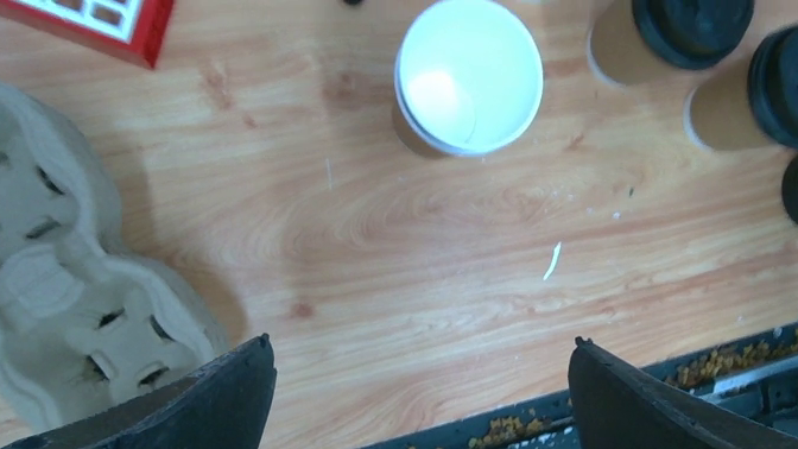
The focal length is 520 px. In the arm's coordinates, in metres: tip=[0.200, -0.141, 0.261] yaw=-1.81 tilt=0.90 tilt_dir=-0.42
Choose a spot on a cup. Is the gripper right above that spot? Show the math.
Cup: at (467, 59)
Where the gripper would land: (347, 308)
Error right in the picture ≈ 0.058 m
Error up in the picture ≈ 0.152 m
Picture right, in the arm's axes = (cos(yaw), sin(yaw)) = (cos(-1.81), sin(-1.81)) = (-0.237, -0.972)
Picture up, in the arm's axes = (-sin(yaw), cos(yaw)) = (0.972, -0.237)
Move = error right * picture right + error up * picture up = 0.058 * (-0.237, -0.972) + 0.152 * (0.972, -0.237) = (0.134, -0.092) m
Goal = tip + move = (0.200, -0.141) + (0.134, -0.092) = (0.334, -0.233) m
Distance to move = sqrt(0.134^2 + (-0.092)^2) = 0.163 m
Lined up (within 0.02 m)? 0.163 >= 0.02, so no
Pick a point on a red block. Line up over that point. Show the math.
Red block: at (118, 26)
Where the gripper would land: (347, 308)
Error right in the picture ≈ -0.150 m
Error up in the picture ≈ 0.177 m
Picture right, in the arm's axes = (cos(yaw), sin(yaw)) = (cos(-1.81), sin(-1.81)) = (-0.237, -0.972)
Picture up, in the arm's axes = (-sin(yaw), cos(yaw)) = (0.972, -0.237)
Move = error right * picture right + error up * picture up = -0.150 * (-0.237, -0.972) + 0.177 * (0.972, -0.237) = (0.208, 0.104) m
Goal = tip + move = (0.200, -0.141) + (0.208, 0.104) = (0.408, -0.037) m
Distance to move = sqrt(0.208^2 + 0.104^2) = 0.233 m
Already lined up (within 0.02 m)? 0.233 >= 0.02, so no
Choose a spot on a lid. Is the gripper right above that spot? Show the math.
Lid: at (691, 30)
Where the gripper would land: (347, 308)
Error right in the picture ≈ 0.212 m
Error up in the picture ≈ 0.191 m
Picture right, in the arm's axes = (cos(yaw), sin(yaw)) = (cos(-1.81), sin(-1.81)) = (-0.237, -0.972)
Picture up, in the arm's axes = (-sin(yaw), cos(yaw)) = (0.972, -0.237)
Move = error right * picture right + error up * picture up = 0.212 * (-0.237, -0.972) + 0.191 * (0.972, -0.237) = (0.135, -0.251) m
Goal = tip + move = (0.200, -0.141) + (0.135, -0.251) = (0.335, -0.392) m
Distance to move = sqrt(0.135^2 + (-0.251)^2) = 0.285 m
Lined up (within 0.02 m)? 0.285 >= 0.02, so no
